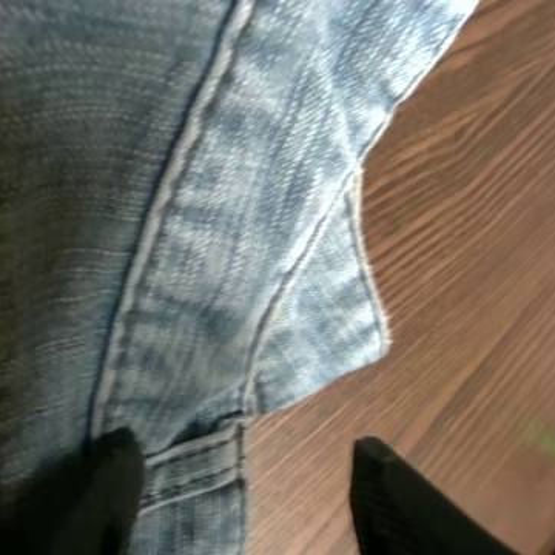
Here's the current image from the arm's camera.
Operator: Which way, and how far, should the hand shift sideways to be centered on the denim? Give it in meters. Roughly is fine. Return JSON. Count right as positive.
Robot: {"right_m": -0.04}
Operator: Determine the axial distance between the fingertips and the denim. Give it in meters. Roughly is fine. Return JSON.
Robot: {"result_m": 0.02}
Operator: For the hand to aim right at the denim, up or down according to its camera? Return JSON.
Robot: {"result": "up"}
